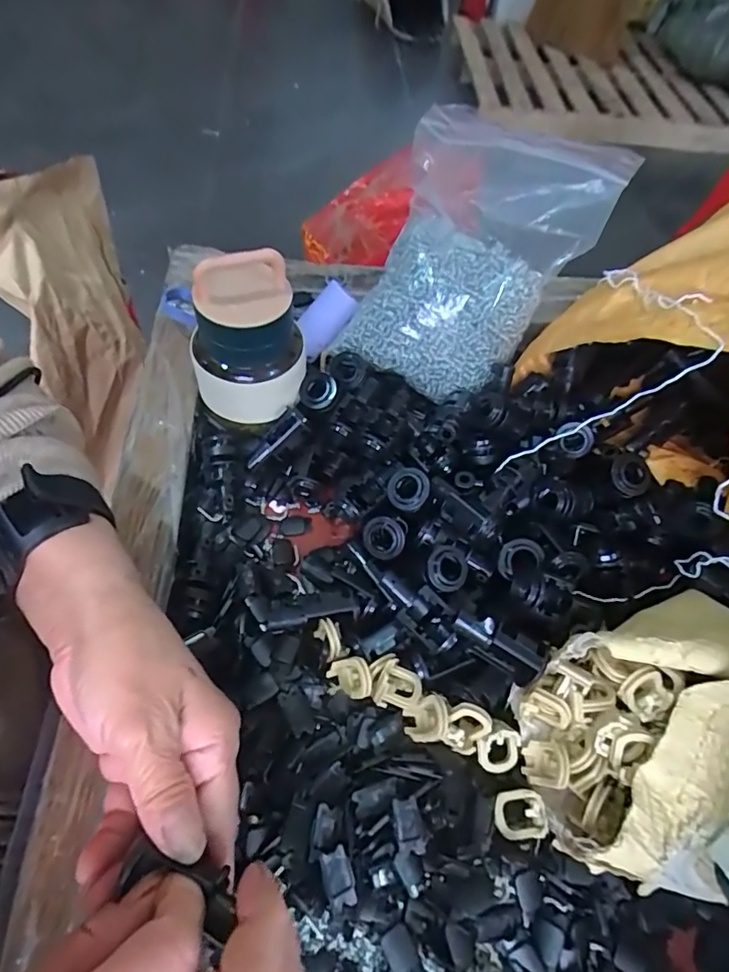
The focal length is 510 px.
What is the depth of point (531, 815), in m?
0.257
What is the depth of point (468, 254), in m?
0.314
